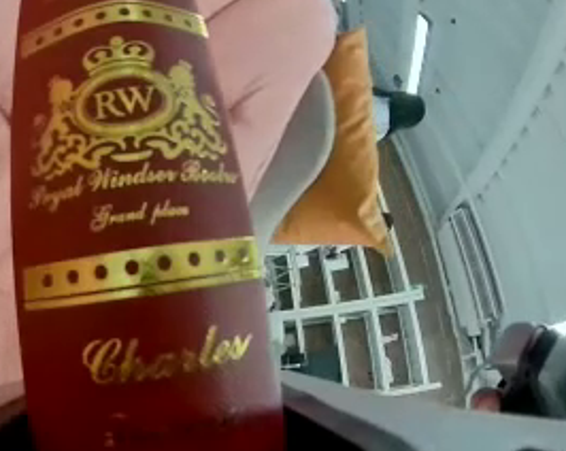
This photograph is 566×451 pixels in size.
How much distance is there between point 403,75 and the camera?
4.543m

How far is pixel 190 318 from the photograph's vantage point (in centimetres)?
7.1

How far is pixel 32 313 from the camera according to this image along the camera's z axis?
60mm

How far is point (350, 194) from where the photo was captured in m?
0.502

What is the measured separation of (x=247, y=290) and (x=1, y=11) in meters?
0.357

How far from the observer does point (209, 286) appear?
7.5cm

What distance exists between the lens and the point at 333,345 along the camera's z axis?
3.802 metres

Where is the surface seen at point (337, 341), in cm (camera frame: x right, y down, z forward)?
(65.9, 130.6, 374.5)

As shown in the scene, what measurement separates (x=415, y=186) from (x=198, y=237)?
16.789 ft

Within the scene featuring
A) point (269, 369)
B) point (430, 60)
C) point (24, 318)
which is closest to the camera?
point (24, 318)

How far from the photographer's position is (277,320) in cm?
370.5

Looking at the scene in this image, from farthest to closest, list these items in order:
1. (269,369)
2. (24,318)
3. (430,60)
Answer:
(430,60)
(269,369)
(24,318)

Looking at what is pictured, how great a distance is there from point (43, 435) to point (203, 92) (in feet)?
0.350

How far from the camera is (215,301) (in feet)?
0.247

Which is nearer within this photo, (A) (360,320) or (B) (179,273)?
(B) (179,273)

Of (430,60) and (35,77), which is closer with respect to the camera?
(35,77)

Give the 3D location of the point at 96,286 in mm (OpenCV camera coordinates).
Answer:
(-41, 14, 63)

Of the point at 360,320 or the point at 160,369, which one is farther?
the point at 360,320

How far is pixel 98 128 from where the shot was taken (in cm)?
7.0

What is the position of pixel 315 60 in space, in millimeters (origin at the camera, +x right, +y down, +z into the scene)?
(63, -254, 493)

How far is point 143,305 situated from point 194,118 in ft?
0.173

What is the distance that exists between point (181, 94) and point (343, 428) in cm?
10.0

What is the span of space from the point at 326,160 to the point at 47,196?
458 mm
